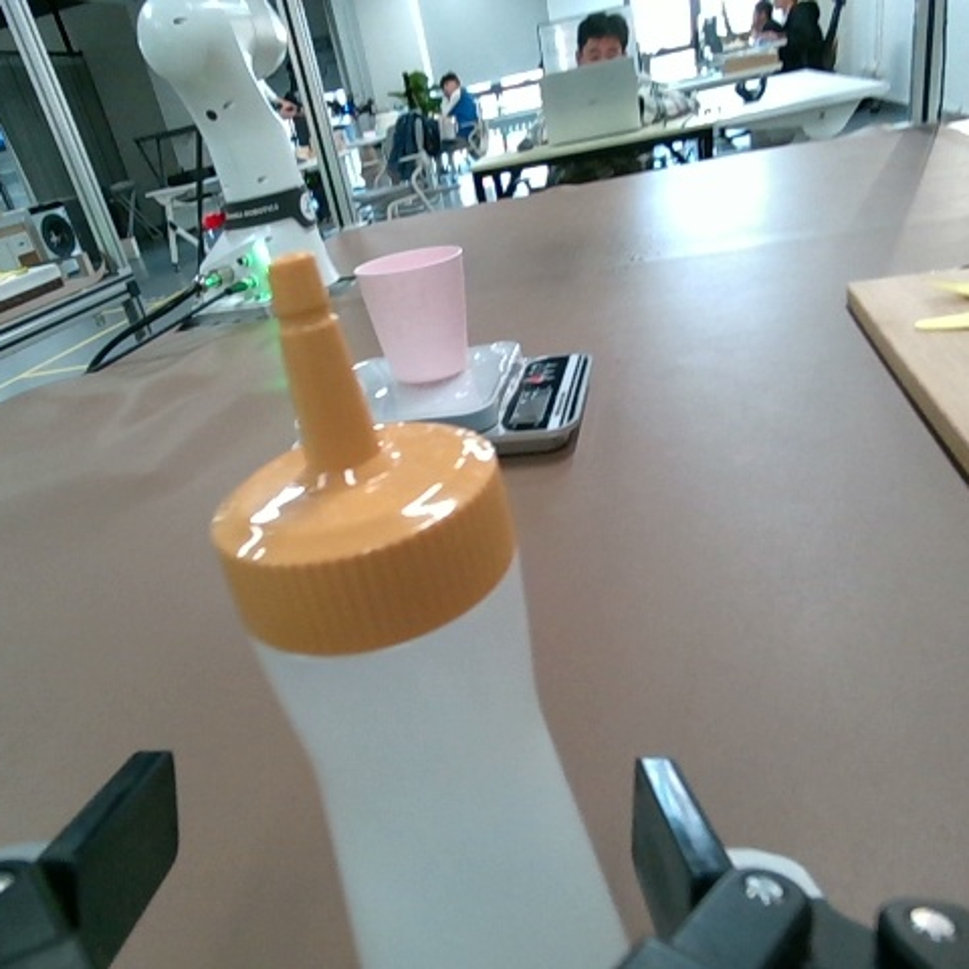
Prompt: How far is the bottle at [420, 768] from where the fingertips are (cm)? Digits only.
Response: 3.2

